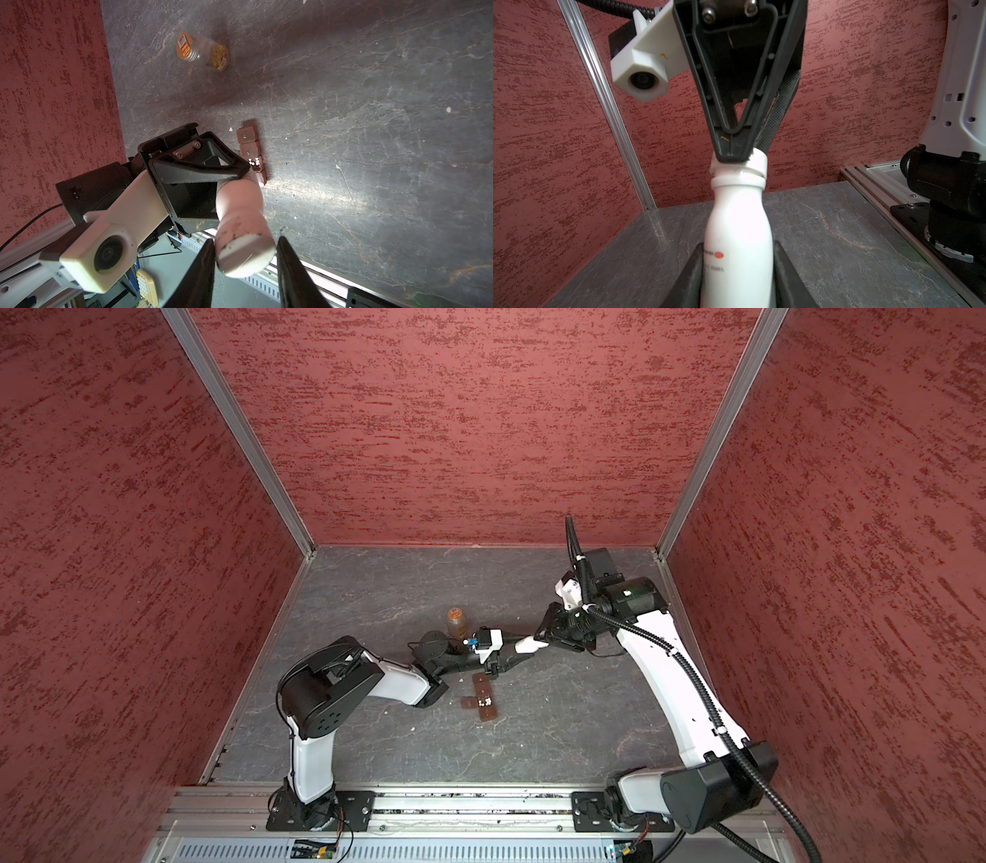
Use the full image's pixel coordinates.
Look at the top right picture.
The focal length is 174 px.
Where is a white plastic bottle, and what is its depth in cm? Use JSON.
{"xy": [738, 213], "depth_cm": 7.6}
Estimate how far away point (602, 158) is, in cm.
56.4
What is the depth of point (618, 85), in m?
0.135
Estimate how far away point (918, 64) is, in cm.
46.4
